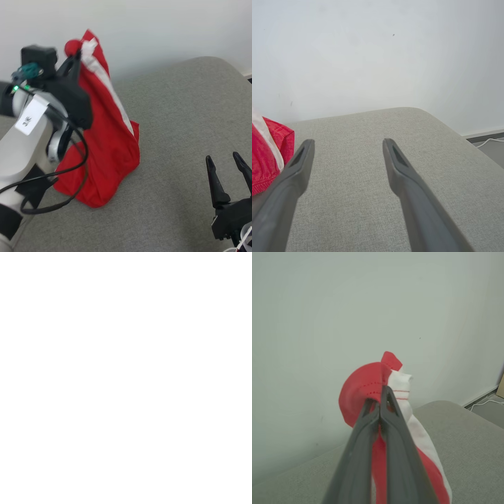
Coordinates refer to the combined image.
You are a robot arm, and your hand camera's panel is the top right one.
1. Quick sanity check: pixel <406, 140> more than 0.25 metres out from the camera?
Yes.
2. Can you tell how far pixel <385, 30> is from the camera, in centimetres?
~57.9 centimetres.
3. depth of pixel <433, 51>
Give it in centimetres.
~67.9 centimetres.
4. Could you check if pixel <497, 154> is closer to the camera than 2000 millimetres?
Yes.
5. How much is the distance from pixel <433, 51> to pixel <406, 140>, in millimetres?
~448 millimetres.
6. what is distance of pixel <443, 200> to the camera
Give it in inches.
~10.6 inches.
